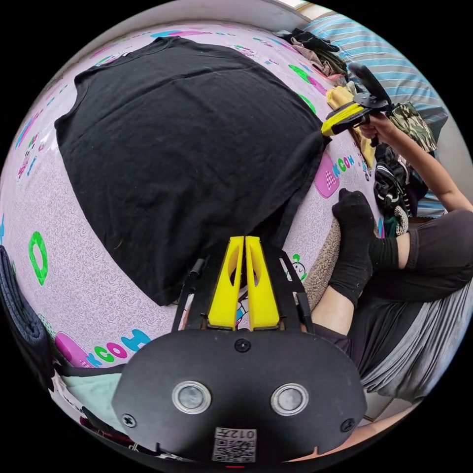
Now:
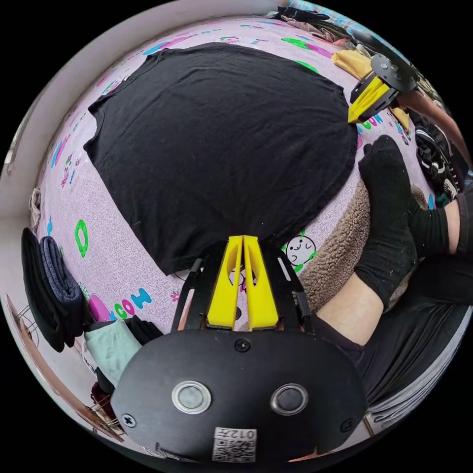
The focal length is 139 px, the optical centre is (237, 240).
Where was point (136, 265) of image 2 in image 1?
[128, 303]
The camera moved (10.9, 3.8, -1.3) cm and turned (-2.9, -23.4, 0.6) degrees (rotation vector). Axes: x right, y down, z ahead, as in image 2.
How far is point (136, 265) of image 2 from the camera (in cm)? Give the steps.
Match in image 1: (128, 303)
Lens distortion: too large to triangulate
Estimated depth: about 22.3 cm
